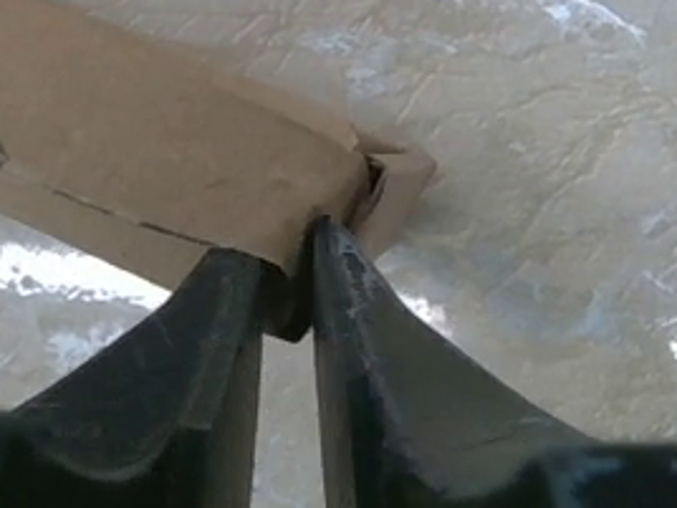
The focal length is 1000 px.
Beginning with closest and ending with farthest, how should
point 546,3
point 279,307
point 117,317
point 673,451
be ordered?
point 673,451
point 279,307
point 546,3
point 117,317

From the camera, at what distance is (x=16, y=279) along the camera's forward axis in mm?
303

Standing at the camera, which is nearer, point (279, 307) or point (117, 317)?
point (279, 307)

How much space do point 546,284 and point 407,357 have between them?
188 mm

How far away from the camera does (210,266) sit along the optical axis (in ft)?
0.41

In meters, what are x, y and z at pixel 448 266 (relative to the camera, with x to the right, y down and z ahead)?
(0.030, 0.003, 0.280)

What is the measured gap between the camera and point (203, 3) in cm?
27.9

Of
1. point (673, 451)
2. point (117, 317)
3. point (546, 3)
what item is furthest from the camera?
point (117, 317)

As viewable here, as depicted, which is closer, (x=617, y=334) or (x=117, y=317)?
(x=617, y=334)

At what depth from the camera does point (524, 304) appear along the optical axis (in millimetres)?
279

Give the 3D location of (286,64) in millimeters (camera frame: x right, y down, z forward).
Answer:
(-15, -54, 278)

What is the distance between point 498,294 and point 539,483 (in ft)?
0.81

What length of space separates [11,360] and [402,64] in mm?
150

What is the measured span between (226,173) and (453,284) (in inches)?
5.80

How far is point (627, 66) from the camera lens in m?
0.26

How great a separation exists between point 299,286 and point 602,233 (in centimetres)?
15.6

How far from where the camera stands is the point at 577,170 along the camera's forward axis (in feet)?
0.89

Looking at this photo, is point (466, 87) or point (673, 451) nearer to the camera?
point (673, 451)

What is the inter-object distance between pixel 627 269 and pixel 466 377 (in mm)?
193

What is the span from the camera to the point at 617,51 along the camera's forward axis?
263 millimetres

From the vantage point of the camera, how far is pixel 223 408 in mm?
92

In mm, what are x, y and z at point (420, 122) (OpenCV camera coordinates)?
(23, -37, 275)

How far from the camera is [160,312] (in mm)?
108
